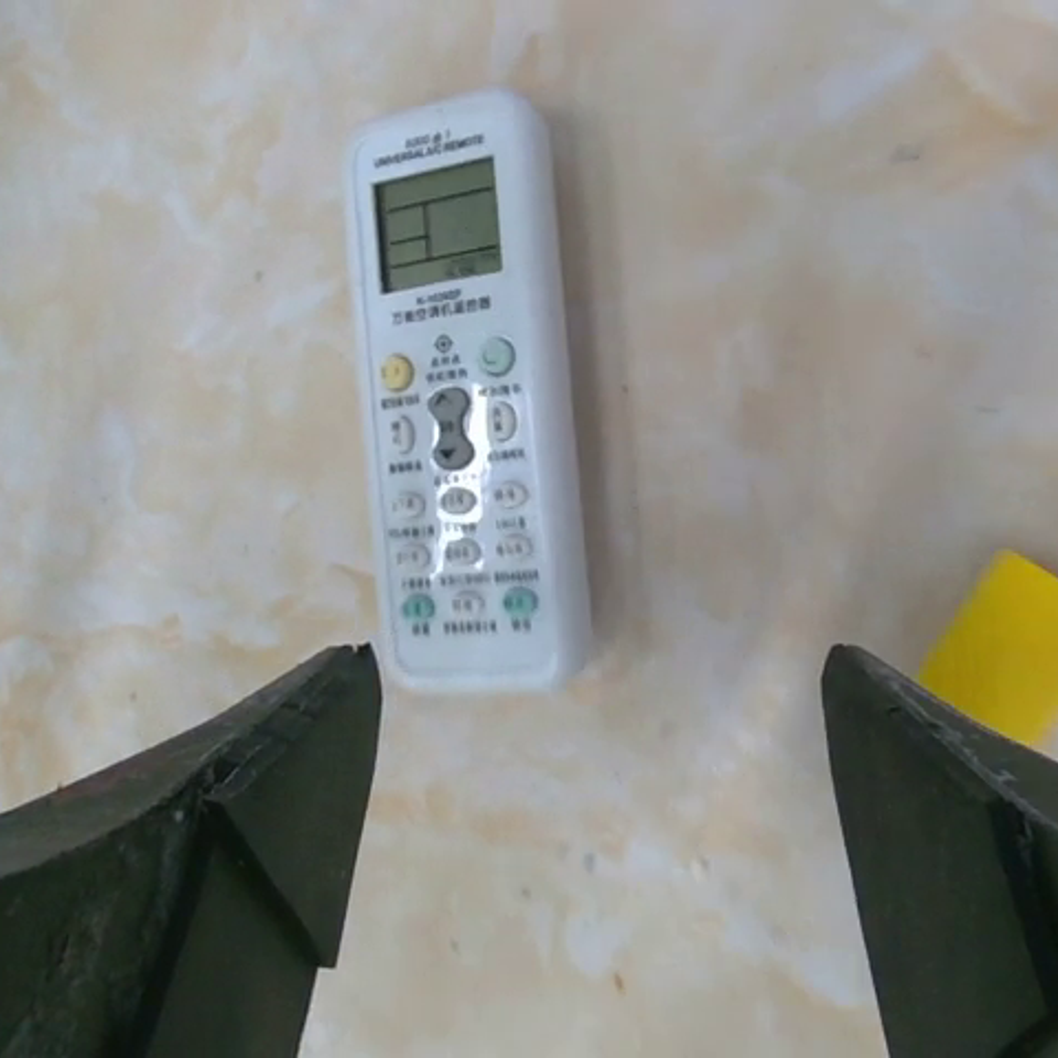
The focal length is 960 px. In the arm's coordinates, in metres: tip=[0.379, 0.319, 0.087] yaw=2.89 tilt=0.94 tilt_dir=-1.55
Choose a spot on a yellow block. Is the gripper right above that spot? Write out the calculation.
Yellow block: at (1030, 633)
Going straight down, the gripper lands at: (704, 632)
Offset right in the picture ~ 0.066 m
Offset up in the picture ~ 0.003 m
Picture right, in the arm's axes = (cos(yaw), sin(yaw)) = (cos(2.89), sin(2.89)) = (-0.969, 0.249)
Picture up, in the arm's axes = (-sin(yaw), cos(yaw)) = (-0.249, -0.969)
Move = offset right * picture right + offset up * picture up = 0.066 * (-0.969, 0.249) + 0.003 * (-0.249, -0.969) = (-0.065, 0.014) m
New position = tip + move = (0.379, 0.319) + (-0.065, 0.014) = (0.314, 0.333) m
Length of the move = sqrt((-0.065)**2 + 0.014**2) = 0.066 m
Lined up (within 0.02 m)? 0.066 >= 0.02, so no
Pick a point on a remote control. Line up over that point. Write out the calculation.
Remote control: at (452, 254)
Going straight down, the gripper lands at: (704, 632)
Offset right in the picture ~ -0.051 m
Offset up in the picture ~ 0.084 m
Picture right, in the arm's axes = (cos(yaw), sin(yaw)) = (cos(2.89), sin(2.89)) = (-0.969, 0.249)
Picture up, in the arm's axes = (-sin(yaw), cos(yaw)) = (-0.249, -0.969)
Move = offset right * picture right + offset up * picture up = -0.051 * (-0.969, 0.249) + 0.084 * (-0.249, -0.969) = (0.029, -0.094) m
New position = tip + move = (0.379, 0.319) + (0.029, -0.094) = (0.408, 0.225) m
Length of the move = sqrt(0.029**2 + (-0.094)**2) = 0.098 m
Lined up to begin with (within 0.02 m)? 0.098 >= 0.02, so no
